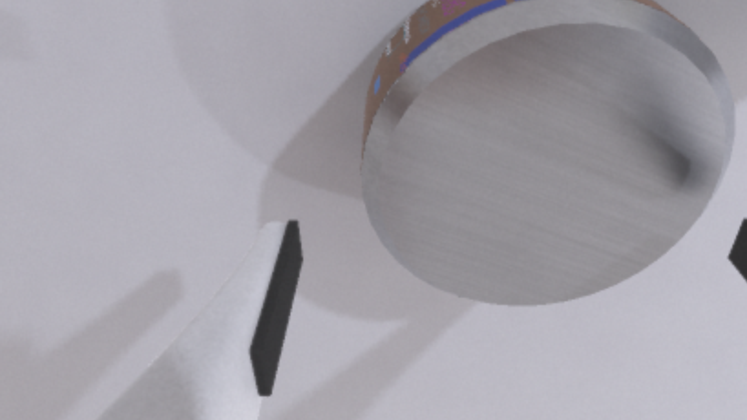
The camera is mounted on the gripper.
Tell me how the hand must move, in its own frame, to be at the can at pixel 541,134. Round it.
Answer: Go 0.00m to the right, 0.02m up and 0.01m forward.
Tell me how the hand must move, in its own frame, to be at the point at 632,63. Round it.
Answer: Go 0.02m to the right, 0.04m up and 0.01m forward.
